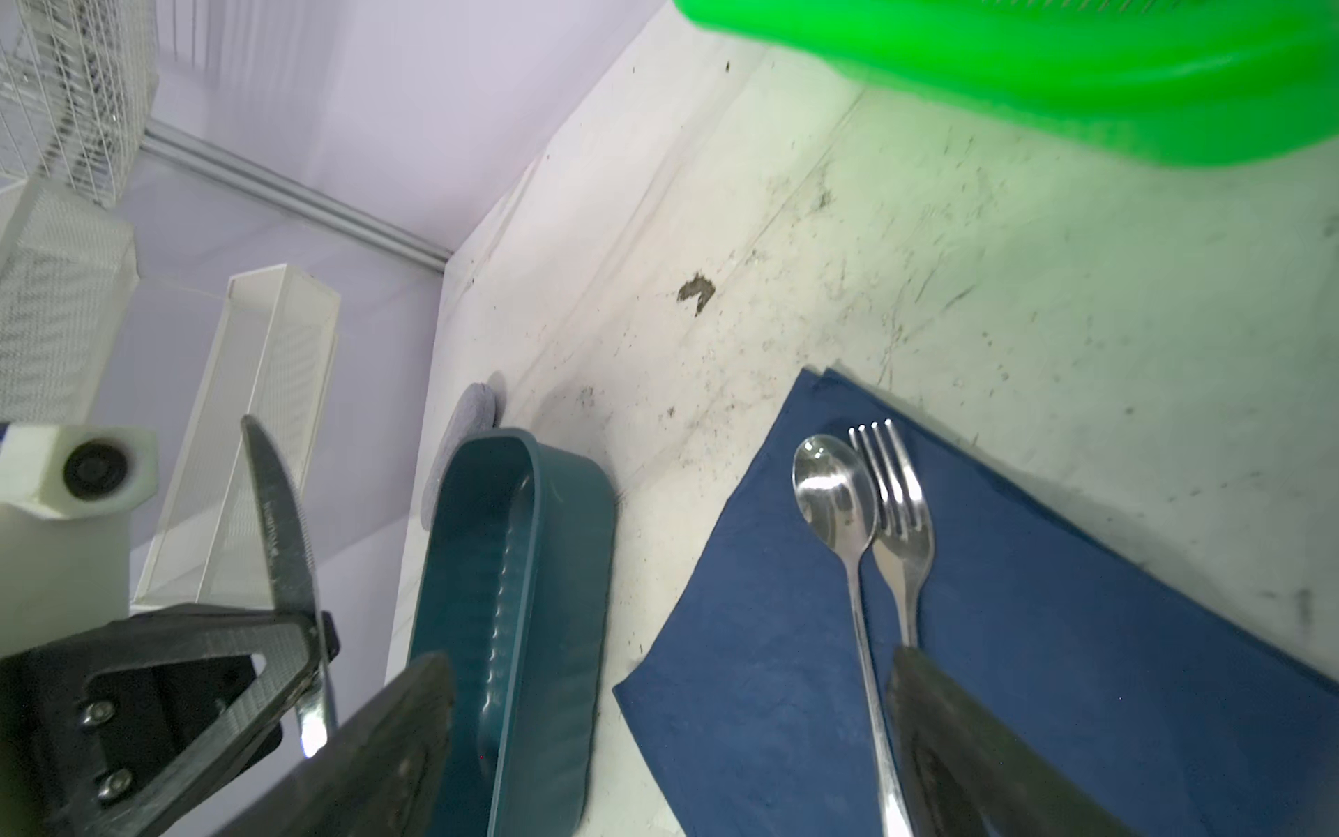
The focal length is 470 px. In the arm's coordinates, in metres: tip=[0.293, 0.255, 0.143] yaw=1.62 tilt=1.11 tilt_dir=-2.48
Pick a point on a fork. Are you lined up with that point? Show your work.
Fork: pixel (904, 538)
Spot straight below the gripper: (908, 634)
Gap right in the picture ≈ 0.003 m
Gap up in the picture ≈ 0.031 m
Picture right, in the arm's axes = (cos(yaw), sin(yaw)) = (cos(1.62), sin(1.62)) = (-0.049, 0.999)
Picture up, in the arm's axes = (-sin(yaw), cos(yaw)) = (-0.999, -0.049)
Move = gap right · picture right + gap up · picture up = 0.003 · (-0.049, 0.999) + 0.031 · (-0.999, -0.049) = (-0.031, 0.001) m
New position = tip + move = (0.293, 0.255) + (-0.031, 0.001) = (0.262, 0.256) m
Distance to move = √((-0.031)² + 0.001²) = 0.031 m
Lined up (within 0.02 m)? 0.031 ≥ 0.02, so no
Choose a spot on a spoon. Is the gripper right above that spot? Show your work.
Spoon: pixel (830, 475)
Spot straight below the gripper: (908, 634)
Gap right in the picture ≈ -0.015 m
Gap up in the picture ≈ 0.055 m
Picture right, in the arm's axes = (cos(yaw), sin(yaw)) = (cos(1.62), sin(1.62)) = (-0.049, 0.999)
Picture up, in the arm's axes = (-sin(yaw), cos(yaw)) = (-0.999, -0.049)
Move = gap right · picture right + gap up · picture up = -0.015 · (-0.049, 0.999) + 0.055 · (-0.999, -0.049) = (-0.054, -0.018) m
New position = tip + move = (0.293, 0.255) + (-0.054, -0.018) = (0.239, 0.237) m
Distance to move = √((-0.054)² + (-0.018)²) = 0.057 m
Lined up (within 0.02 m)? 0.057 ≥ 0.02, so no
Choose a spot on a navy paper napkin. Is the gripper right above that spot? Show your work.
Navy paper napkin: pixel (1183, 722)
Spot straight below the gripper: (908, 634)
Gap right in the picture ≈ 0.063 m
Gap up in the picture ≈ -0.016 m
Picture right, in the arm's axes = (cos(yaw), sin(yaw)) = (cos(1.62), sin(1.62)) = (-0.049, 0.999)
Picture up, in the arm's axes = (-sin(yaw), cos(yaw)) = (-0.999, -0.049)
Move = gap right · picture right + gap up · picture up = 0.063 · (-0.049, 0.999) + (-0.016) · (-0.999, -0.049) = (0.013, 0.064) m
New position = tip + move = (0.293, 0.255) + (0.013, 0.064) = (0.306, 0.319) m
Distance to move = √(0.013² + 0.064²) = 0.065 m
Lined up (within 0.02 m)? 0.065 ≥ 0.02, so no
